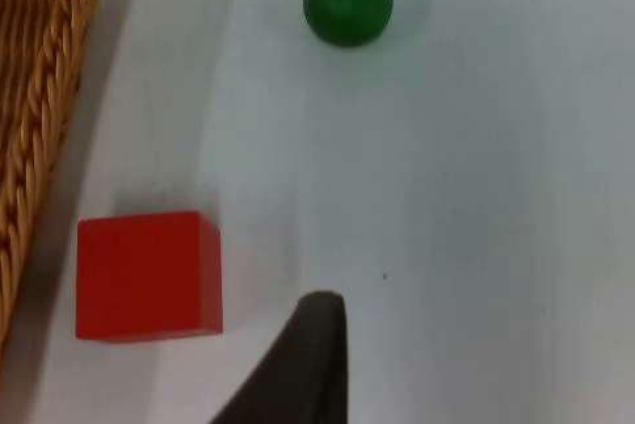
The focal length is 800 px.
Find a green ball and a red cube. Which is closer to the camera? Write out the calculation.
Green ball: at (348, 0), depth ~ 38.0 cm
Red cube: at (147, 275), depth ~ 32.5 cm
Compare the depths: 32.5 < 38.0
Closer to the camera: red cube
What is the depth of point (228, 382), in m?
0.360
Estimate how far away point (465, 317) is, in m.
0.369
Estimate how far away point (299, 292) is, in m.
0.372
